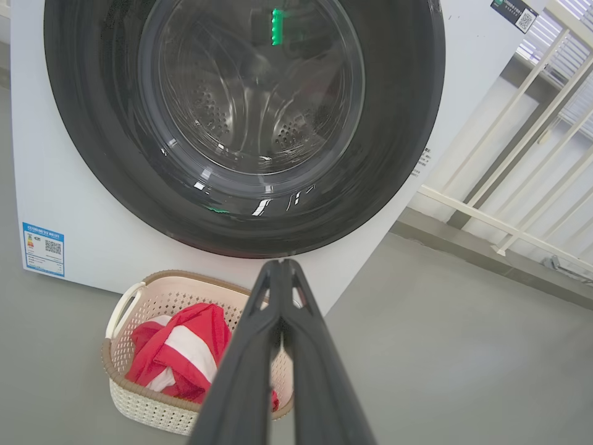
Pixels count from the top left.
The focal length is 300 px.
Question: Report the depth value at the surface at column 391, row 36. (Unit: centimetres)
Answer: It's roughly 34.9 centimetres from the lens.

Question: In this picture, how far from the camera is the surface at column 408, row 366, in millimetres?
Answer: It's roughly 793 millimetres from the lens.

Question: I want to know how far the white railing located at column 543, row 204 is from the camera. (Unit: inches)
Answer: Estimated at 64.0 inches.

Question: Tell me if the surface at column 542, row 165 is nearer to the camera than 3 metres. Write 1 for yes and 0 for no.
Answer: 1

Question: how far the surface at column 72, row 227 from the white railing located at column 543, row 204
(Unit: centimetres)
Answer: That's roughly 207.3 centimetres.

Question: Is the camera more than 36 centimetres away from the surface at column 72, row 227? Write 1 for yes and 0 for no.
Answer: 1

